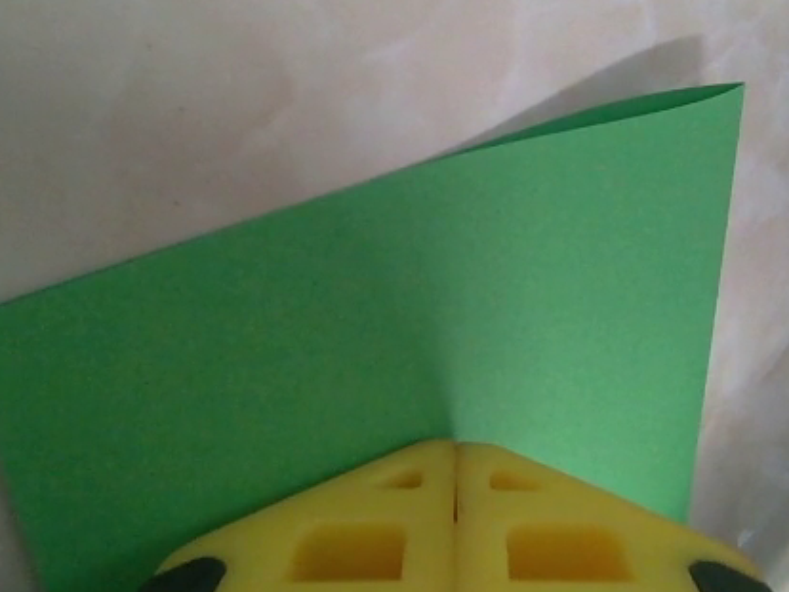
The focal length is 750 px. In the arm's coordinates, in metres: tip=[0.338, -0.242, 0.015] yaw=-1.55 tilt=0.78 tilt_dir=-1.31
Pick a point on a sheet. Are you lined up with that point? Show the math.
Sheet: pixel (425, 297)
Going straight down, the gripper lands at: (446, 476)
Gap right in the picture ~ -0.004 m
Gap up in the picture ~ 0.026 m
Picture right, in the arm's axes = (cos(yaw), sin(yaw)) = (cos(-1.55), sin(-1.55)) = (0.021, -1.000)
Picture up, in the arm's axes = (-sin(yaw), cos(yaw)) = (1.000, 0.021)
Move = gap right * picture right + gap up * picture up = -0.004 * (0.021, -1.000) + 0.026 * (1.000, 0.021) = (0.026, 0.005) m
Target = tip + move = (0.338, -0.242) + (0.026, 0.005) = (0.364, -0.237) m
Length of the move = sqrt(0.026**2 + 0.005**2) = 0.026 m
Lined up (within 0.02 m)? 0.026 >= 0.02, so no
